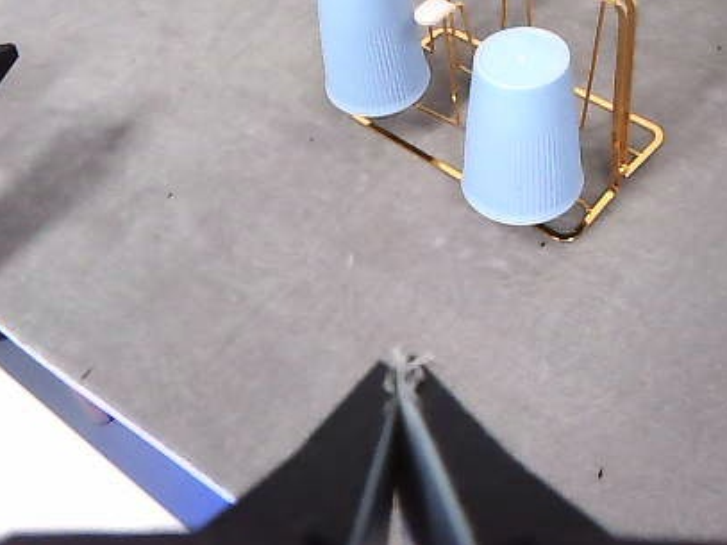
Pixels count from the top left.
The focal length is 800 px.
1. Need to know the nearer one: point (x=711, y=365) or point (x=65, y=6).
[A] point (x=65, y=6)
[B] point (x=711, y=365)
B
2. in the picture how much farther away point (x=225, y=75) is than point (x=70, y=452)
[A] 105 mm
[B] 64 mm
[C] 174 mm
C
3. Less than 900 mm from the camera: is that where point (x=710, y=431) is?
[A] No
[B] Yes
B
